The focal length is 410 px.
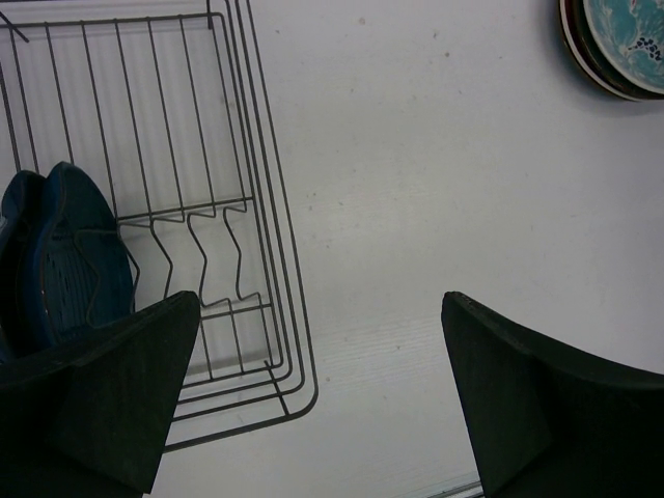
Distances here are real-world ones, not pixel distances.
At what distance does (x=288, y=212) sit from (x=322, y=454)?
260 mm

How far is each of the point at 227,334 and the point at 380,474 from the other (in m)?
0.227

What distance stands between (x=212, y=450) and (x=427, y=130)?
1.365 feet

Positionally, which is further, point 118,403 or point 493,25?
point 493,25

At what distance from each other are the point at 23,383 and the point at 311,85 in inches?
16.74

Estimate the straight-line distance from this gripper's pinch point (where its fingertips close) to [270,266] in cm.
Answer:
28.1

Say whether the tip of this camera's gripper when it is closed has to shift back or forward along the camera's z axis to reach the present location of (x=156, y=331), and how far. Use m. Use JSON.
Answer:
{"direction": "back", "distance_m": 0.034}

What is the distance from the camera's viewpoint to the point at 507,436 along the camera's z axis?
94mm

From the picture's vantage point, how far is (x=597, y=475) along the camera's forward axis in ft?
0.217

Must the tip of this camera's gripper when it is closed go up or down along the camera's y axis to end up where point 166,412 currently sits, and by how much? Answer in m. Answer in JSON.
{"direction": "down", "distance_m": 0.031}

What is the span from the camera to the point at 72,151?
389 millimetres

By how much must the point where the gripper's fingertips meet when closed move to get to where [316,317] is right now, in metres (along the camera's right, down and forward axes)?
(-0.013, 0.051, 0.283)

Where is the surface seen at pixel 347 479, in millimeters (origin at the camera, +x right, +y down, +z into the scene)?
(13, 242, 433)

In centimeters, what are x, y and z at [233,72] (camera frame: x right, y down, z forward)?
(-10.6, -19.2, 42.3)

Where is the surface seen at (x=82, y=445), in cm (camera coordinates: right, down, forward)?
(-5.2, 3.9, 8.2)

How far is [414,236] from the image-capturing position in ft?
1.500

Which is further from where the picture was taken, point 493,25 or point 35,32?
point 493,25

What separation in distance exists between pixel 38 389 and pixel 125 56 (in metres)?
0.429

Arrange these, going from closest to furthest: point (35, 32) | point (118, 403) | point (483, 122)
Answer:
1. point (118, 403)
2. point (35, 32)
3. point (483, 122)

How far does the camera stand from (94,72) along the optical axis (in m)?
0.395

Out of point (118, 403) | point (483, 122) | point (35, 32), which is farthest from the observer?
point (483, 122)

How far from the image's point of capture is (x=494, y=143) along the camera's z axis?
1.578ft

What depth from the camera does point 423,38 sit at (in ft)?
1.533

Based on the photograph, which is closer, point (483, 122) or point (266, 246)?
point (266, 246)

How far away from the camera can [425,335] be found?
45.6cm

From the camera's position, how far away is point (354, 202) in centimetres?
44.5

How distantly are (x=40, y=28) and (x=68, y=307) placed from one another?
293 mm
